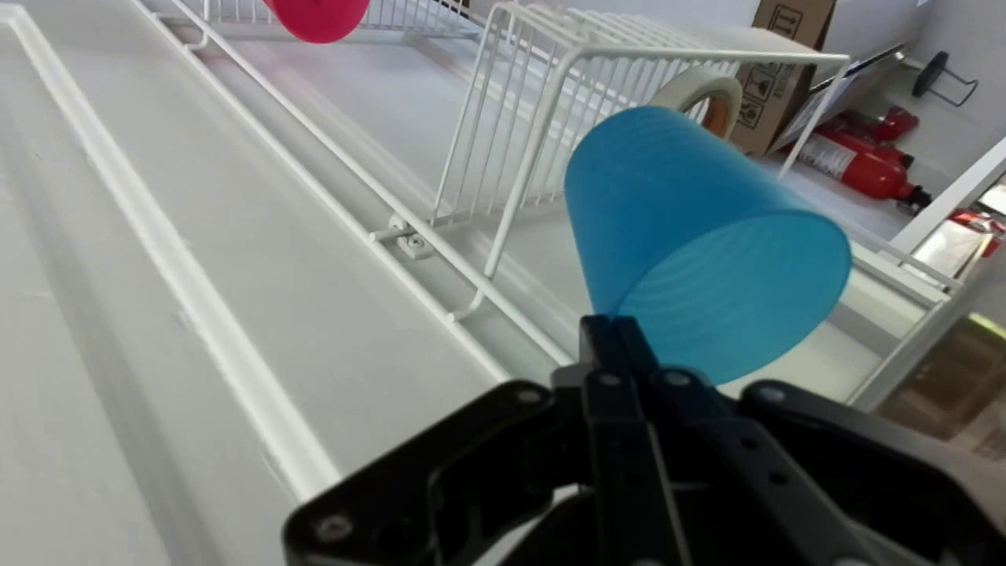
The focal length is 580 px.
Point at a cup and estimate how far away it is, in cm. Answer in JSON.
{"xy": [692, 189], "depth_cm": 15.6}
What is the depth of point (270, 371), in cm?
21.2
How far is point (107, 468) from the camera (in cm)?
17.6
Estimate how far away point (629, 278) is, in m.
0.15
